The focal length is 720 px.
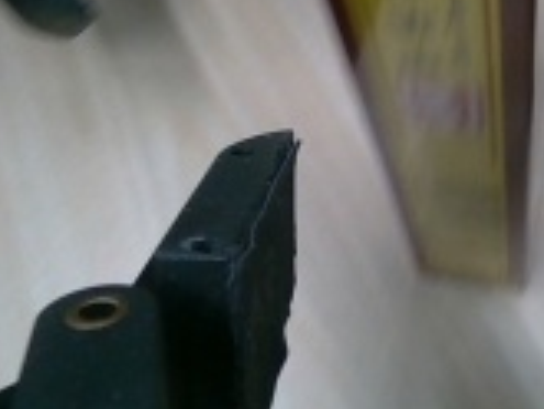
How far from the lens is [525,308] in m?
0.147

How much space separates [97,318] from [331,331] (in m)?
0.094

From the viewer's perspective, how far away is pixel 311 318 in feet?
0.526

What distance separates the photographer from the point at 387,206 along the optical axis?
0.542 ft

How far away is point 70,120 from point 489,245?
120 millimetres

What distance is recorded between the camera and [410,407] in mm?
147

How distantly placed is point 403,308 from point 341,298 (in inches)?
0.56

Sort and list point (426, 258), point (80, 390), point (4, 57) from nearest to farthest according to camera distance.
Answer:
point (80, 390) < point (426, 258) < point (4, 57)

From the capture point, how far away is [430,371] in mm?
148

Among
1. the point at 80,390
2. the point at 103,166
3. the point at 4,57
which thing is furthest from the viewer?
the point at 4,57

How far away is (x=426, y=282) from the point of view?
156mm

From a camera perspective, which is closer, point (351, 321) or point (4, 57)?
point (351, 321)

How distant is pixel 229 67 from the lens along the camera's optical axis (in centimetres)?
19.5

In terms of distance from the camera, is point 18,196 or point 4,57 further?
point 4,57

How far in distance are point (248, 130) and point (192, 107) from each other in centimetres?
1.8

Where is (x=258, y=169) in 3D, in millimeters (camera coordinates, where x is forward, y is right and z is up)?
(89, -1, 4)

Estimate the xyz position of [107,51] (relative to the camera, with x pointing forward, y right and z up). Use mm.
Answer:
(210, -46, 44)

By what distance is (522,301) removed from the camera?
0.148 m

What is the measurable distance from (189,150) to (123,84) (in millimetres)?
32

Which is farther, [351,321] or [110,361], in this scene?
[351,321]

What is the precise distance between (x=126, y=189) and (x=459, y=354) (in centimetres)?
9.2

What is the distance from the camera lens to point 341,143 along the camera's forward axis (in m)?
0.176

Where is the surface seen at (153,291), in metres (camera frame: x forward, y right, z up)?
(0.072, -0.011, -0.008)
